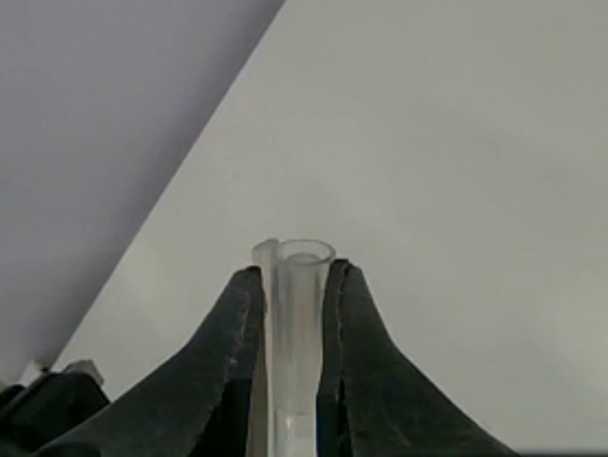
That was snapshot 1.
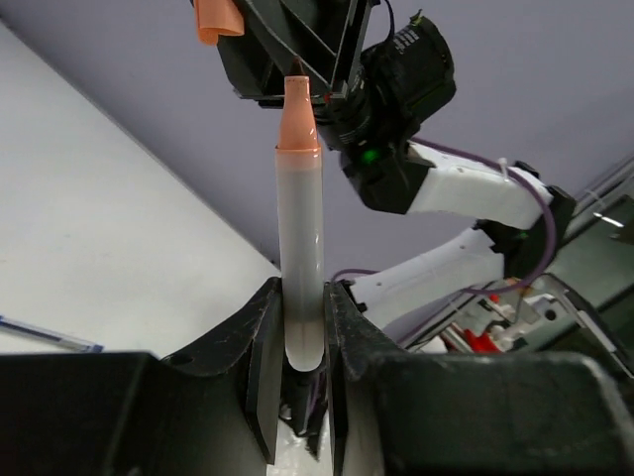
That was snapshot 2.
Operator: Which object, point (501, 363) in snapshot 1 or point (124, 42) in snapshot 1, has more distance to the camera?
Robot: point (124, 42) in snapshot 1
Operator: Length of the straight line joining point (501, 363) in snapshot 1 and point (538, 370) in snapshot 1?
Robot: approx. 21 millimetres
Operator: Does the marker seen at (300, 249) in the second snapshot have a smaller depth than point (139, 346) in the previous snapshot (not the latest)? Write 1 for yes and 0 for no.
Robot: 1
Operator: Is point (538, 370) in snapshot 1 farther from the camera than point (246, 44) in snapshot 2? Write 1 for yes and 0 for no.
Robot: 1
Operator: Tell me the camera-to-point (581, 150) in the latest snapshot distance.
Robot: approx. 716 millimetres
